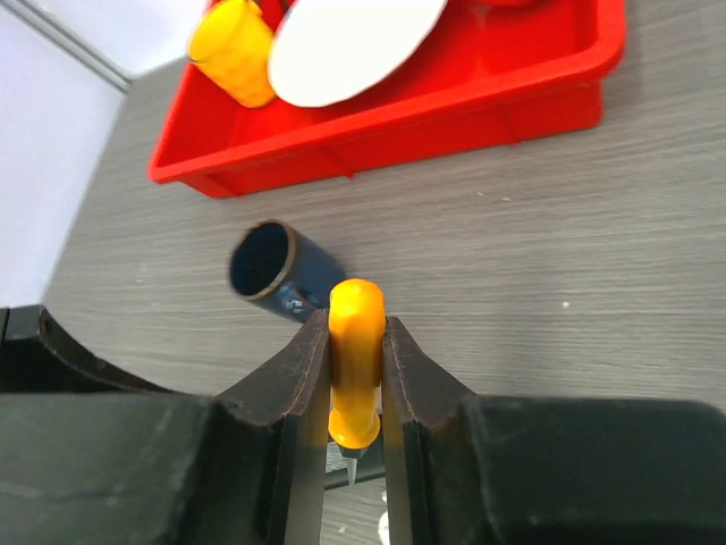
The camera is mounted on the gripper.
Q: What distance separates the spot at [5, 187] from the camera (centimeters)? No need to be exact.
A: about 67 centimeters
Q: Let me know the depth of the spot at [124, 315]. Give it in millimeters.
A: about 529 millimeters
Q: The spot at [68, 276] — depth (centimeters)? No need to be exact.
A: about 64 centimeters
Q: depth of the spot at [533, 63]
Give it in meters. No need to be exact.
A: about 0.35 meters
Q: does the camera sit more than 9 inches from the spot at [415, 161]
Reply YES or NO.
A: YES
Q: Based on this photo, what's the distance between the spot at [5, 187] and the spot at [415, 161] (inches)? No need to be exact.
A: about 26 inches
